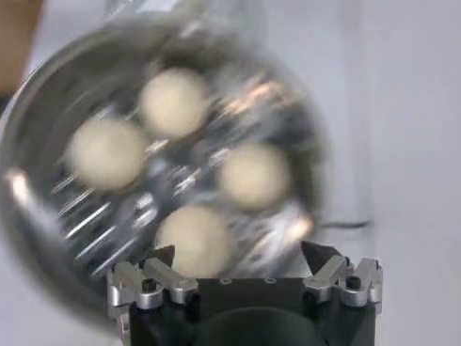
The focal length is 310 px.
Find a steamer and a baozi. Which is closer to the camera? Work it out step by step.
Steamer: pixel (17, 189), depth ≈ 27.3 cm
Baozi: pixel (252, 175), depth ≈ 32.2 cm
Comparison: 27.3 < 32.2
Answer: steamer
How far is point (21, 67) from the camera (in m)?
1.277
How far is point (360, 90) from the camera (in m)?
0.619
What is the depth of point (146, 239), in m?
0.323
